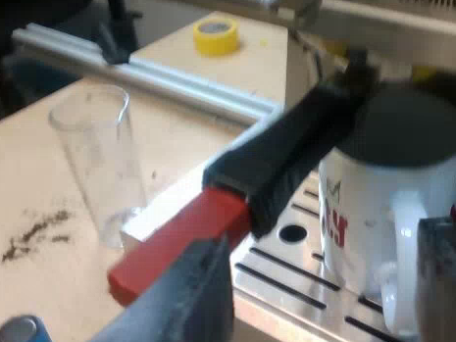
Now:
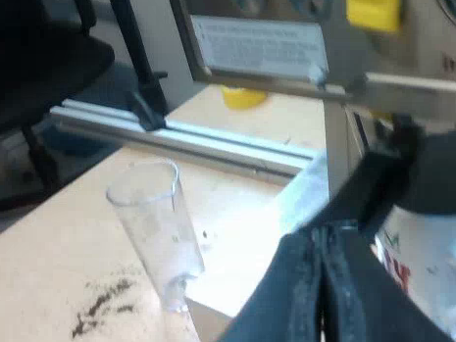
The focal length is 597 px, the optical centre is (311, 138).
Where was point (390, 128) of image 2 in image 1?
[344, 68]
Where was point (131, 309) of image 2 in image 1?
[67, 240]
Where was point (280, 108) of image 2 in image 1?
[250, 58]
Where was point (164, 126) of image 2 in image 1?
[127, 62]
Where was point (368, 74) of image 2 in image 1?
[323, 0]
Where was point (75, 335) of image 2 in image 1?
[5, 259]
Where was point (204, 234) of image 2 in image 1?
[153, 175]
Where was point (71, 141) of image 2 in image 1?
[40, 77]
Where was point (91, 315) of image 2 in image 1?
[25, 241]
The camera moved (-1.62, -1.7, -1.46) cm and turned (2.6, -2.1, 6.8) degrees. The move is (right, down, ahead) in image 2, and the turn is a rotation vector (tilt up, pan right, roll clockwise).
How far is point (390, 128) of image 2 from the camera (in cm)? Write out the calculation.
In image 1: (344, 68)
Lens distortion: small
Corrected for the turn = (344, 68) rotated by (-2.6, 2.1, -6.8) degrees = (359, 90)
Disparity in y = 90 - 128 = -38 px
Pixels from centre = 90 - 138 = -48 px
Depth = (focal length × move down - pixels from centre × move ahead) / disparity = (597 × (-1.7) - (-48) × (-1.46)) / (-38) = (-1014.9 - 70.08) / (-38) = -1084.98 / (-38) = 28.6 cm
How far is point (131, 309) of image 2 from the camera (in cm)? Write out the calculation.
In image 1: (67, 240)
Lens distortion: small
Corrected for the turn = (67, 240) rotated by (-2.6, 2.1, -6.8) degrees = (105, 293)
Disparity in x = 105 - 131 = -26 px
Pixels from centre = 105 - 311 = -206 px
Depth = (focal length × move right - pixels from centre × move ahead) / disparity = (597 × (-1.62) - (-206) × (-1.46)) / (-26) = (-967.14 - 300.76) / (-26) = -1267.9 / (-26) = 48.8 cm
